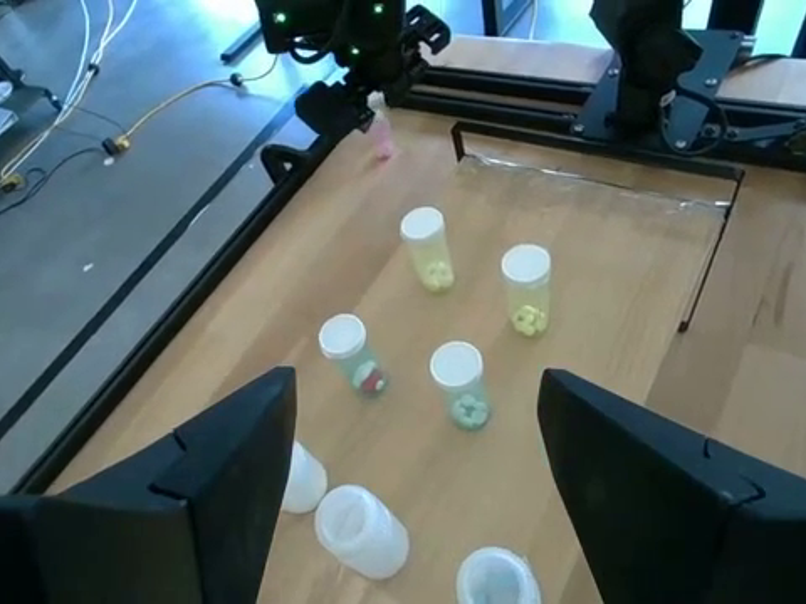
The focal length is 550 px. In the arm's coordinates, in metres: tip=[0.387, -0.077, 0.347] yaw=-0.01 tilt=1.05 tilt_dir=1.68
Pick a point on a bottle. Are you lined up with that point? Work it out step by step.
Bottle: at (423, 220)
Spot straight below the gripper: (470, 576)
Error right in the picture ≈ -0.004 m
Error up in the picture ≈ 0.202 m
Picture right, in the arm's axes = (cos(yaw), sin(yaw)) = (cos(-0.01), sin(-0.01)) = (1.000, -0.010)
Picture up, in the arm's axes = (-sin(yaw), cos(yaw)) = (0.010, 1.000)
Move = error right × picture right + error up × picture up = -0.004 × (1.000, -0.010) + 0.202 × (0.010, 1.000) = (-0.002, 0.202) m
Target = tip + move = (0.387, -0.077) + (-0.002, 0.202) = (0.385, 0.125) m
Distance to move = √((-0.002)² + 0.202²) = 0.202 m
Lined up (within 0.02 m)? 0.202 ≥ 0.02, so no
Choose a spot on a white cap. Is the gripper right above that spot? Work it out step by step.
White cap: at (341, 336)
Spot straight below the gripper: (470, 576)
Error right in the picture ≈ -0.056 m
Error up in the picture ≈ 0.127 m
Picture right, in the arm's axes = (cos(yaw), sin(yaw)) = (cos(-0.01), sin(-0.01)) = (1.000, -0.010)
Picture up, in the arm's axes = (-sin(yaw), cos(yaw)) = (0.010, 1.000)
Move = error right × picture right + error up × picture up = -0.056 × (1.000, -0.010) + 0.127 × (0.010, 1.000) = (-0.055, 0.128) m
Target = tip + move = (0.387, -0.077) + (-0.055, 0.128) = (0.332, 0.051) m
Distance to move = √((-0.055)² + 0.128²) = 0.139 m
Lined up (within 0.02 m)? 0.139 ≥ 0.02, so no
